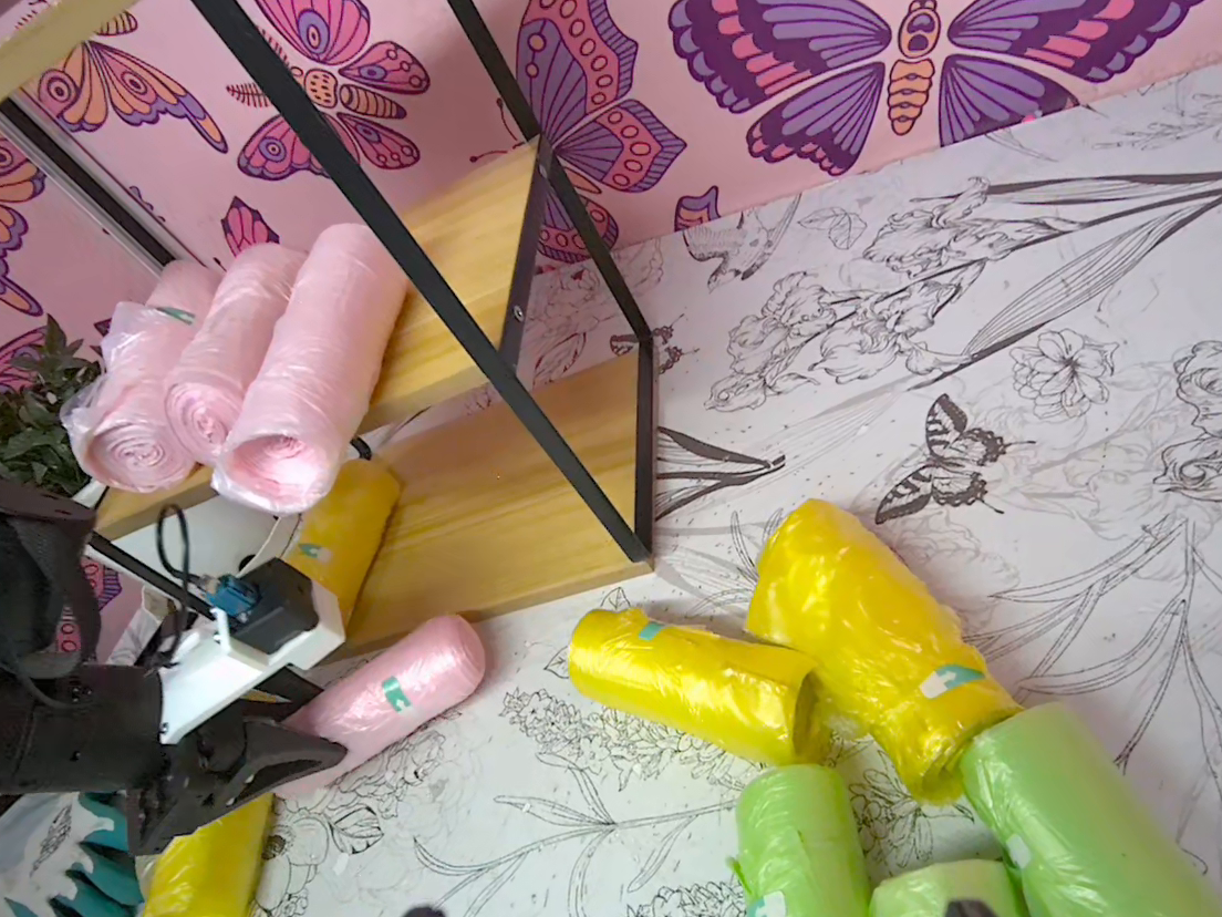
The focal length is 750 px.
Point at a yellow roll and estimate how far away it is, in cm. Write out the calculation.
Position in the image: (846, 603)
Edge pixels: (769, 540), (969, 739)
Size in pixels = sqrt((969 - 769)**2 + (739 - 540)**2) = 282 px
Real size ~ 12.9 cm
Distance from the camera = focal length * real size / size in pixels = 750 * 12.9 / 282 = 34.3 cm
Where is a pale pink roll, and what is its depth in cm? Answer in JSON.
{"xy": [307, 400], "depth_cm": 32.5}
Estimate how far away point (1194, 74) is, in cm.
51.7
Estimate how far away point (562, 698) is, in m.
0.45
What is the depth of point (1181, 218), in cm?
45.4
